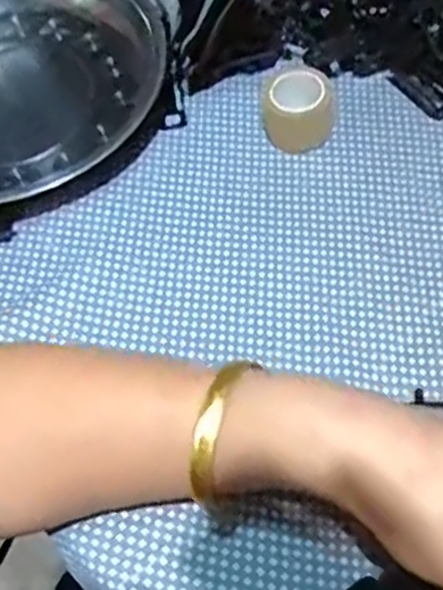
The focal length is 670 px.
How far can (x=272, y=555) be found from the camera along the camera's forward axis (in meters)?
0.269

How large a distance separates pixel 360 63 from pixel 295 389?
259mm

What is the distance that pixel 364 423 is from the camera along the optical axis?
0.686ft

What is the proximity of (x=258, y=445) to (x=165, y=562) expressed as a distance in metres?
0.091

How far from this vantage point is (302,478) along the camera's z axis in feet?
0.686

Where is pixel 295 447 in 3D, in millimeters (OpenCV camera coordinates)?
(24, 50, 212)

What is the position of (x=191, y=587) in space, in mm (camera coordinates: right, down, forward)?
(-13, 122, 265)

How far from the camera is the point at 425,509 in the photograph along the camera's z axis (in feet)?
0.620

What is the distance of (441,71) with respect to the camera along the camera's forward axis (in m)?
0.396

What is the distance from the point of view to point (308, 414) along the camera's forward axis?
0.216 m

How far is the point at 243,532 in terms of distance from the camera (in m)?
0.275

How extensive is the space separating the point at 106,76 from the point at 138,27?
1.31 inches

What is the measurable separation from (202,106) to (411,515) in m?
0.295

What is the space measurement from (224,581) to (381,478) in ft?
0.342

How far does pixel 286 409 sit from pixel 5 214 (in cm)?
23.1

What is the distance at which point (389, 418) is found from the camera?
21.0cm

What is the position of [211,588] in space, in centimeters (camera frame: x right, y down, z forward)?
(-0.4, 12.2, 26.3)

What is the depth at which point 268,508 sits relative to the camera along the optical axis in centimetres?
27.9
